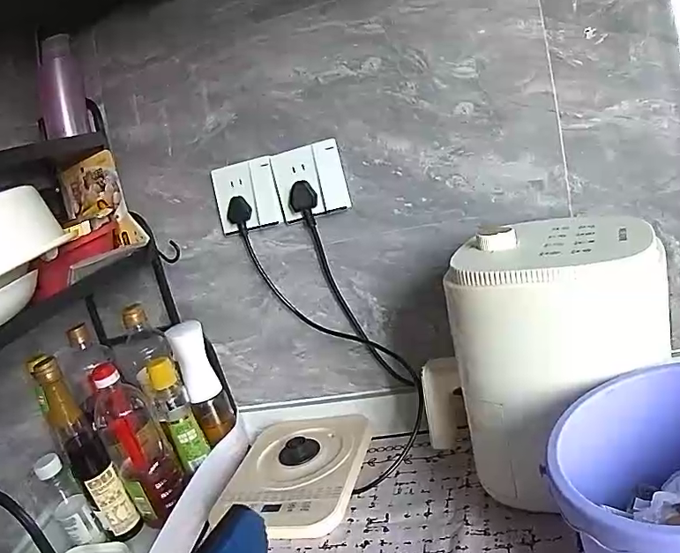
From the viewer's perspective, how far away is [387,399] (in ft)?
2.341

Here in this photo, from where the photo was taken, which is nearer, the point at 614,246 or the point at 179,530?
the point at 614,246

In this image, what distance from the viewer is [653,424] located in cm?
36.7

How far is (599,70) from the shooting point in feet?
1.765

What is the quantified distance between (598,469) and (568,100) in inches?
16.16

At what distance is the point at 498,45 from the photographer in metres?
0.563

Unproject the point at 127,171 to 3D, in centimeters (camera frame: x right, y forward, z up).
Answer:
(-31.1, 73.0, 15.4)

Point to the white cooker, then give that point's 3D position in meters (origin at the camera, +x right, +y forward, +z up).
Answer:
(557, 354), at (0.175, 0.408, -0.062)

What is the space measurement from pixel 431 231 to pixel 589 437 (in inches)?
13.47

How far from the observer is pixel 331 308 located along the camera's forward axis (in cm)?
70.8

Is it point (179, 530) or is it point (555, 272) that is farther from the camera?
point (179, 530)

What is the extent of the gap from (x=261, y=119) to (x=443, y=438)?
0.446 meters

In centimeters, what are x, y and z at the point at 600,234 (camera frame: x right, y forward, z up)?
(23.8, 46.1, 4.4)

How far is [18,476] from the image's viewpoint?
601mm

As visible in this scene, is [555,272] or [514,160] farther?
[514,160]

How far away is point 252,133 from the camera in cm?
66.9

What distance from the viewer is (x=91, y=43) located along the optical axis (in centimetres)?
69.1

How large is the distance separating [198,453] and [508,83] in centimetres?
60.1
